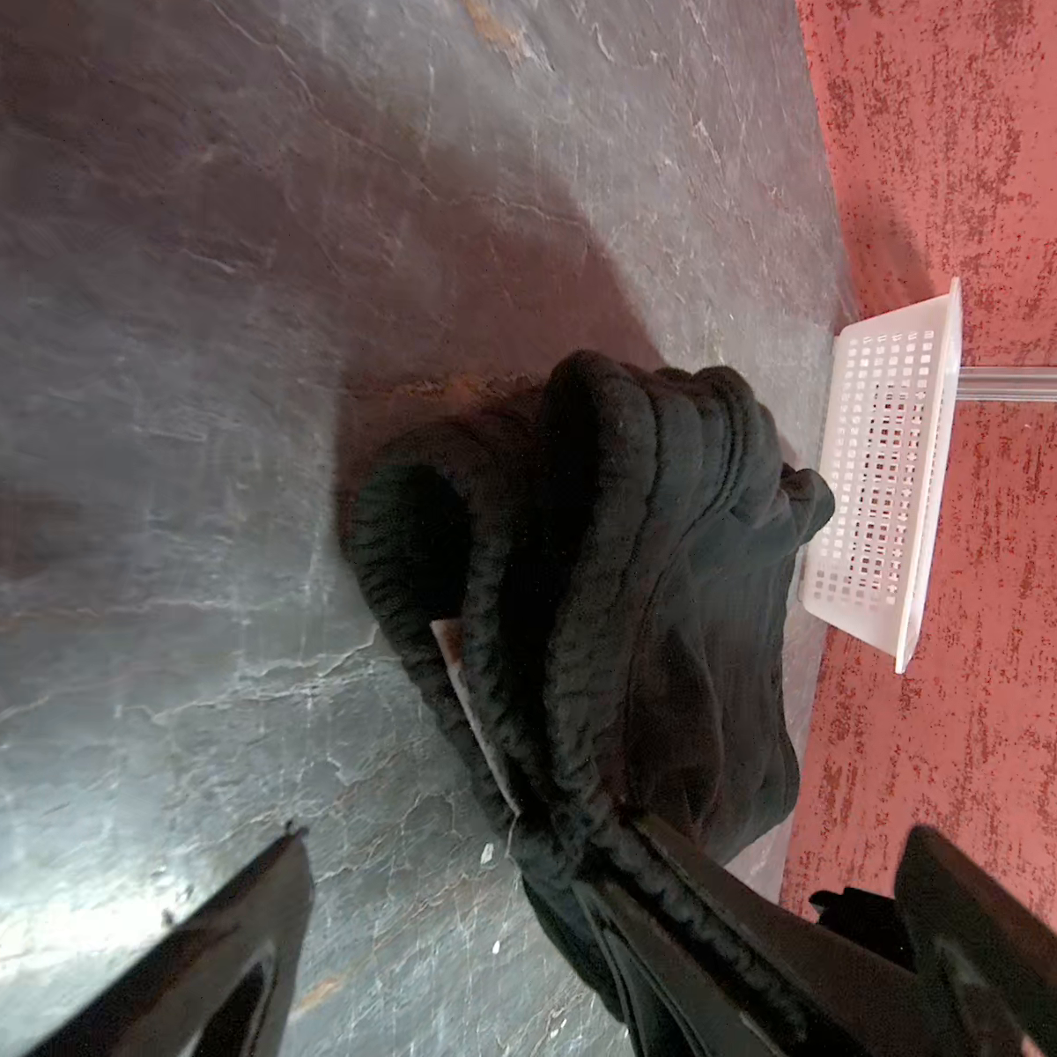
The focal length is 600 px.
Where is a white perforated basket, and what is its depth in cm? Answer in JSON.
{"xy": [897, 354], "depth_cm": 56.5}
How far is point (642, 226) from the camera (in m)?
0.267
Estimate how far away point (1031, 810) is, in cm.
71.0
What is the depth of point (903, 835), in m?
0.763
